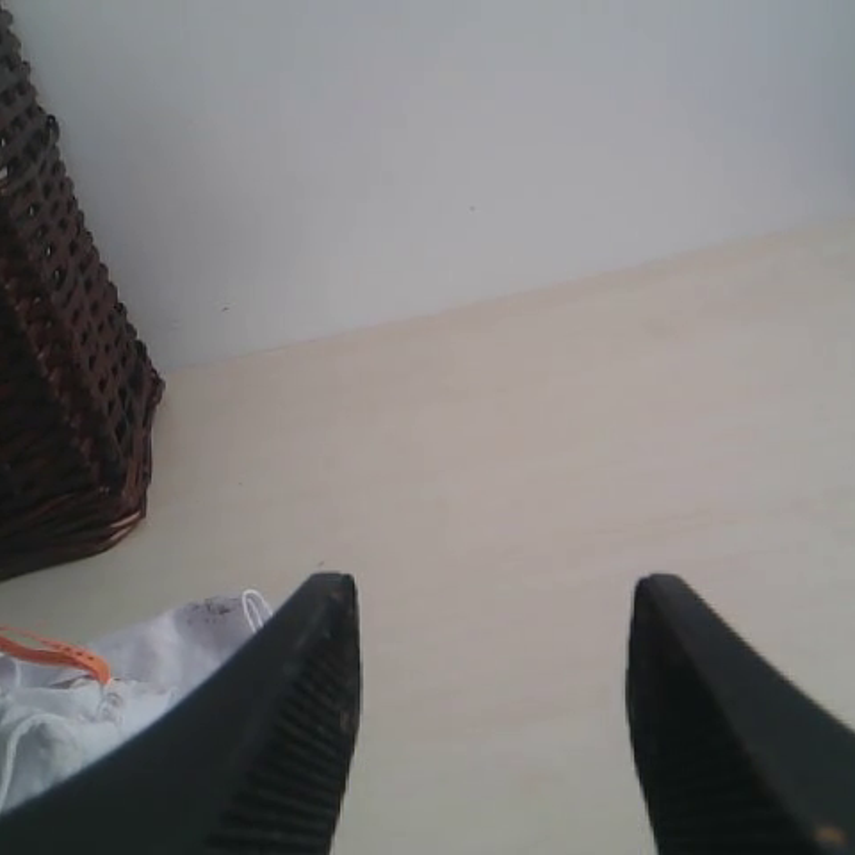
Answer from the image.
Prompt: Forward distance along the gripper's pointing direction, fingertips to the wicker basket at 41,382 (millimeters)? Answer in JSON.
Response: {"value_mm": 348}

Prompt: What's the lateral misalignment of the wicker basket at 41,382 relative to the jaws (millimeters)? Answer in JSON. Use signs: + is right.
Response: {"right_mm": -238}

